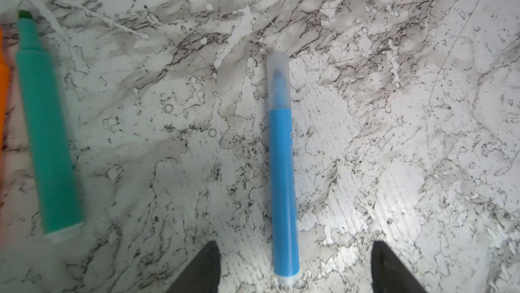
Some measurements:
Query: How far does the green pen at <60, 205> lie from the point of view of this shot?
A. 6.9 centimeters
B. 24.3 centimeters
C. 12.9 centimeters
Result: C. 12.9 centimeters
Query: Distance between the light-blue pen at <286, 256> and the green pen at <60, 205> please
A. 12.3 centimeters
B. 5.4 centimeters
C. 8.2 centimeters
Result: A. 12.3 centimeters
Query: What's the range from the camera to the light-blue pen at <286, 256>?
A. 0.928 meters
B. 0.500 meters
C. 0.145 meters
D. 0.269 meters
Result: C. 0.145 meters
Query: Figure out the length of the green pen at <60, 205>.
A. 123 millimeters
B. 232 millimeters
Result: A. 123 millimeters
